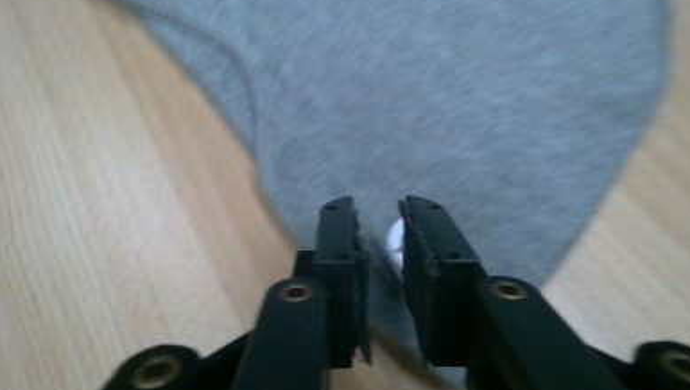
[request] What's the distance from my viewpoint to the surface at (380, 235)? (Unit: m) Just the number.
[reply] 0.113
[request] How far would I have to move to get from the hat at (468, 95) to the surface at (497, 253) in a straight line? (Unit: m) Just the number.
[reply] 0.061
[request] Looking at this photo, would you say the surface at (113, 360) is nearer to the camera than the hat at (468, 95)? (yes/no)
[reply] Yes
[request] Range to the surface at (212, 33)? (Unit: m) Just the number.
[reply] 0.157
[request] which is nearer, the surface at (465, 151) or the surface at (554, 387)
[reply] surface at (554, 387)
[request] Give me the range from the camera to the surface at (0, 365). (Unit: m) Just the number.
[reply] 0.111
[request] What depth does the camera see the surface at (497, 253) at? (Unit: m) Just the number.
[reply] 0.125
